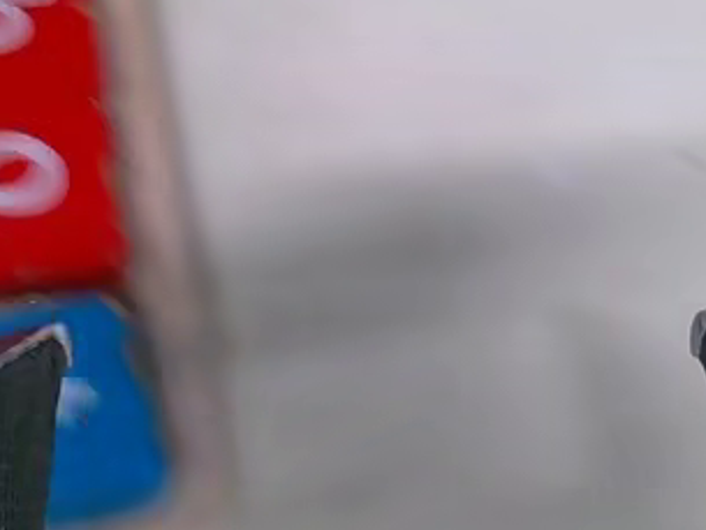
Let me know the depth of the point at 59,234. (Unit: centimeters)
13.4

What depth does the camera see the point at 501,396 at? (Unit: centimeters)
14.4

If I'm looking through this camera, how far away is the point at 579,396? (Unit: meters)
0.145

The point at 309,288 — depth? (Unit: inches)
5.8

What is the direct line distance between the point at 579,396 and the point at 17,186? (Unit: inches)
3.6

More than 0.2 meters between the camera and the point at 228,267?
No.

